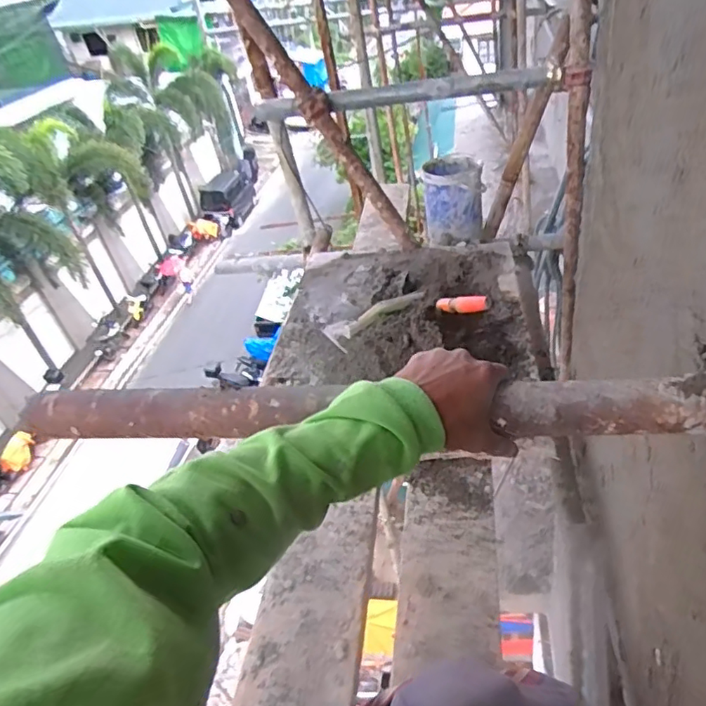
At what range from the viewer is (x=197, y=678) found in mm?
272

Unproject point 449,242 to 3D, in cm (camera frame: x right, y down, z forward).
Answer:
(29.1, -30.0, 165.1)

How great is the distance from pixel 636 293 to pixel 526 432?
35.3cm

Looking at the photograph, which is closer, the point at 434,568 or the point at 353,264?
the point at 434,568

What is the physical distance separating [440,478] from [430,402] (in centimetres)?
56.9

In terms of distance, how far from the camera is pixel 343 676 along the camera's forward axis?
2.260ft

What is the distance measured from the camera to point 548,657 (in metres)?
1.764

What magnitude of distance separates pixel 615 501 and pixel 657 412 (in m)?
0.474

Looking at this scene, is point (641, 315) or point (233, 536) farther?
point (641, 315)

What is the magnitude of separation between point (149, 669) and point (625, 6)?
2.833 feet

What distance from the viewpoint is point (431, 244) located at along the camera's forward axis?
5.437ft

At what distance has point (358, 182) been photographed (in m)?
1.638

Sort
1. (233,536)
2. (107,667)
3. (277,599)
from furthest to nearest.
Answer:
(277,599)
(233,536)
(107,667)

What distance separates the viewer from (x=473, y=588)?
0.756 metres

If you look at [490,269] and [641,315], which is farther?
[490,269]

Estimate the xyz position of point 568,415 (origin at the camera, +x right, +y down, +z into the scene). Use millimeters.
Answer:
(183, 55, 449)

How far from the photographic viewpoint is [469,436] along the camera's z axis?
1.464ft

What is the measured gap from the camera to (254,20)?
145.6 centimetres

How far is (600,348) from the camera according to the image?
90.1cm

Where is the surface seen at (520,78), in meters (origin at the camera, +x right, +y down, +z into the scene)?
(0.441, -0.679, 1.489)

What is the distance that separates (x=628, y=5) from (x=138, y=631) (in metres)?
0.843

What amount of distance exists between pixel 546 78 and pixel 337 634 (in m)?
1.398

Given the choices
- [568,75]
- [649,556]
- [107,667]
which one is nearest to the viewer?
[107,667]
